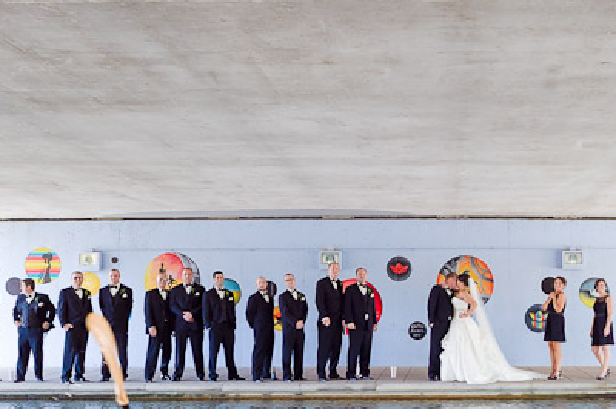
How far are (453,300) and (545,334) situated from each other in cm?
201

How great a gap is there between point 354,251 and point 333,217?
904 millimetres

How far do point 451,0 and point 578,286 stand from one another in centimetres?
1454

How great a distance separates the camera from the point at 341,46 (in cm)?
770

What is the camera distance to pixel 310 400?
48.1 feet

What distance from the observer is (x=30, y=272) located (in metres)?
21.5

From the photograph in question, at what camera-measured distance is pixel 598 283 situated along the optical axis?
16.9 m

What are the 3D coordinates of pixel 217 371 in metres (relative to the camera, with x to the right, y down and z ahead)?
(-1.89, 3.57, 19.53)

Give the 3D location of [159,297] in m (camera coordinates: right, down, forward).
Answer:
(-2.80, 1.82, 17.95)

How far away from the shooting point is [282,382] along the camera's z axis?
16.7 meters

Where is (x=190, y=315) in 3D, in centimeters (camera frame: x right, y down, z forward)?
(-219, 214, 1757)

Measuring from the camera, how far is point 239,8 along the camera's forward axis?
6.85m

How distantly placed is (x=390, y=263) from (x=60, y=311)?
693 centimetres

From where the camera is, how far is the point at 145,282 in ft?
69.0

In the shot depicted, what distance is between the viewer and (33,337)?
57.2 ft

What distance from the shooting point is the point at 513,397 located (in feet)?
46.7

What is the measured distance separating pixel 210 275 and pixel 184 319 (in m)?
3.28
